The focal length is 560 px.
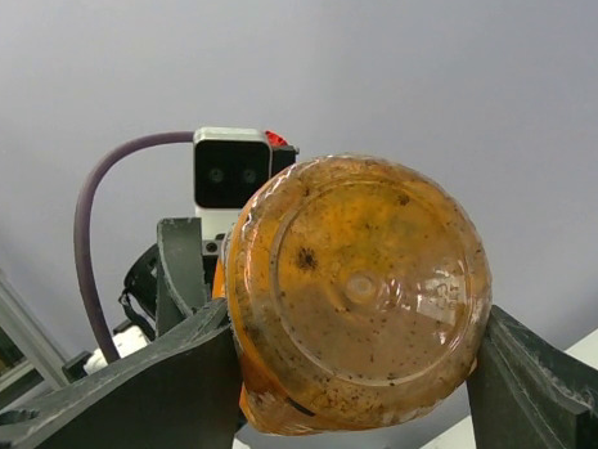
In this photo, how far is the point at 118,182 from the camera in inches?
30.53

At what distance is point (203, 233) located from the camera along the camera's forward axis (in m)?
0.294

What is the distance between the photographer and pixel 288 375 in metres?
0.104

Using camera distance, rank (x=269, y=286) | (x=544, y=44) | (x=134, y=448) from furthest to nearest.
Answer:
1. (x=544, y=44)
2. (x=269, y=286)
3. (x=134, y=448)

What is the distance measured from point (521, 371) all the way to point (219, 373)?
51mm

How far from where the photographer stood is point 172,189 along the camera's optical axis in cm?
77.2

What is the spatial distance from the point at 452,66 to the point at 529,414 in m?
0.721

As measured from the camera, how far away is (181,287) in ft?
0.843

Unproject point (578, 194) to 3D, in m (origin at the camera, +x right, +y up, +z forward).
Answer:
(0.390, 0.042, 0.739)

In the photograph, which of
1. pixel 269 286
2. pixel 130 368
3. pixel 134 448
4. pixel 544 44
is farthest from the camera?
pixel 544 44

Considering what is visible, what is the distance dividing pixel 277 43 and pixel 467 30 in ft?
0.821

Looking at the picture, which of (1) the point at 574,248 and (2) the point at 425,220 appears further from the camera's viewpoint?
(1) the point at 574,248

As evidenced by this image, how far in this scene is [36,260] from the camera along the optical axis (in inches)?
31.36

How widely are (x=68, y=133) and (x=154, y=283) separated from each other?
0.487 m

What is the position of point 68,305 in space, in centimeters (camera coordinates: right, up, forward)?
(-31.1, -11.2, 80.2)

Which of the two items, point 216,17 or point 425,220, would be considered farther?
point 216,17

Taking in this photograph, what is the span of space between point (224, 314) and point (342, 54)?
0.666 m

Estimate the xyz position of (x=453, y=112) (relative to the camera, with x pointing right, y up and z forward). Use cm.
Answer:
(20.8, 15.0, 73.6)

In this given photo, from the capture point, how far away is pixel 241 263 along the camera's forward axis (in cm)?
11.0

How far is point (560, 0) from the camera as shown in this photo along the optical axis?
2.323ft

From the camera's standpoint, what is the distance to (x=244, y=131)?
328mm

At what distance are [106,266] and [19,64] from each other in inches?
11.02

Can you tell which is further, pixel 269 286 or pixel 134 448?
pixel 269 286
